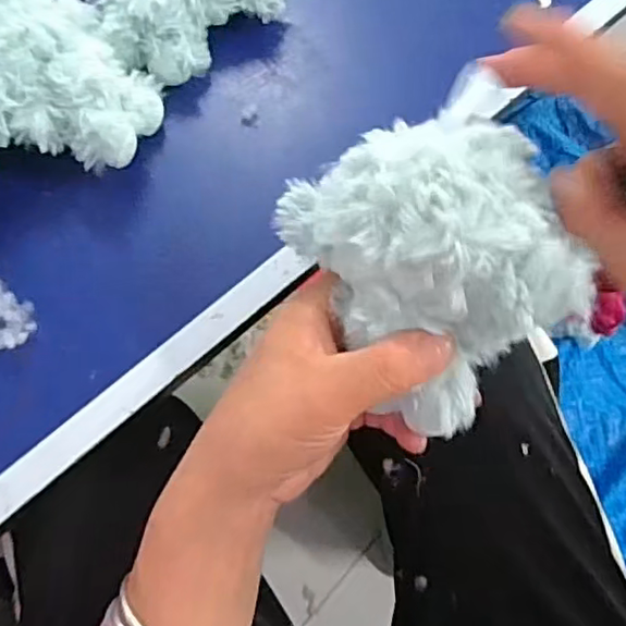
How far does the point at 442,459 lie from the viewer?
0.426m

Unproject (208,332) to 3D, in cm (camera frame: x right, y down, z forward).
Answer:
(-5.6, 1.0, 36.3)

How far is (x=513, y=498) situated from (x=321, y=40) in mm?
313

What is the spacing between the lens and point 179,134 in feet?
1.329

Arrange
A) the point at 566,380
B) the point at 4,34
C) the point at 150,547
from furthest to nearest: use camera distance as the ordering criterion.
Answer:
1. the point at 566,380
2. the point at 4,34
3. the point at 150,547

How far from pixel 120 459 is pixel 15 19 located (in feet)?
0.802

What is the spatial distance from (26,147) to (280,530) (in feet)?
2.006

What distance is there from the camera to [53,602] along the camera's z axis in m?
0.353

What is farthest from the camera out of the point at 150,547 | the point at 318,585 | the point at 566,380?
the point at 566,380

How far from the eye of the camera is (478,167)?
252mm

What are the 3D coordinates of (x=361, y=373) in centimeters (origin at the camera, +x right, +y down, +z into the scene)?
(2.0, 2.4, 27.5)

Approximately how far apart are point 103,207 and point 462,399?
0.228 metres

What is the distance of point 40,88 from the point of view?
355mm

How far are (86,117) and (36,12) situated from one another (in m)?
0.069

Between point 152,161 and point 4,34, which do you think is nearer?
point 4,34

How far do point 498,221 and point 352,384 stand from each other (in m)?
0.086

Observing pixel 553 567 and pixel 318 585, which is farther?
pixel 318 585

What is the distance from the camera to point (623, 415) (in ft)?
3.017

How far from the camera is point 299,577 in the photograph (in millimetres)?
835

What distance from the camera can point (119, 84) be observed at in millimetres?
378

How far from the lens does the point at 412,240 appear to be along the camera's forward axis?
25.8 centimetres

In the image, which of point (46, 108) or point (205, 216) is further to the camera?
point (205, 216)

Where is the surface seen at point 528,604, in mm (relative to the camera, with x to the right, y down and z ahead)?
(123, 166, 401)
